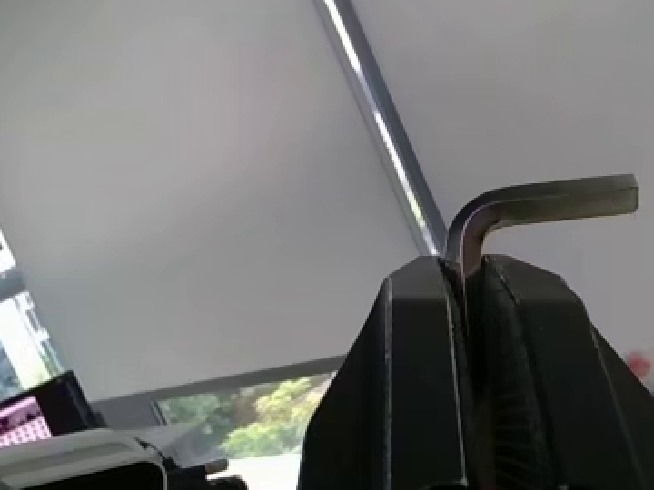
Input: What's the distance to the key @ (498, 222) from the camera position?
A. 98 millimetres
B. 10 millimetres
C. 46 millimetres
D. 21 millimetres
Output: A
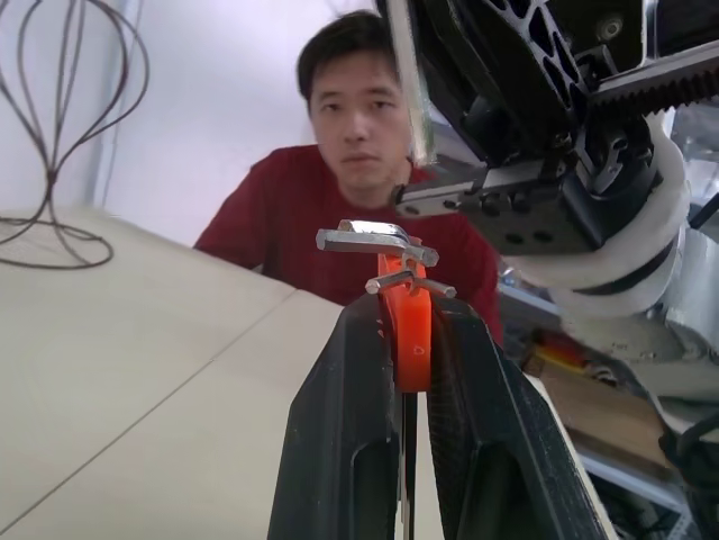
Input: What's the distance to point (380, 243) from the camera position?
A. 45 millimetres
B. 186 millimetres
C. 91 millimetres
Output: C
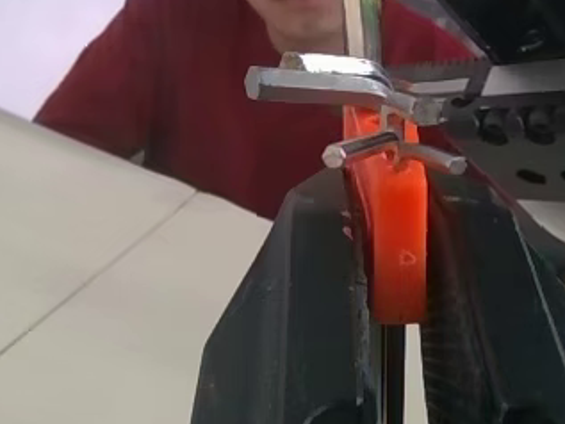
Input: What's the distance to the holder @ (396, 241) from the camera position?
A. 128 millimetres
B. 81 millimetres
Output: B
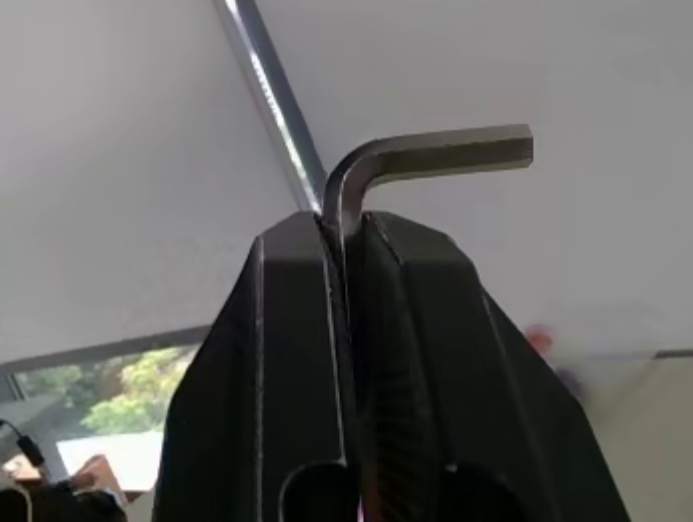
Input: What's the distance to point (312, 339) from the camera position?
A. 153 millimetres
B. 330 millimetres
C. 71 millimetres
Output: C
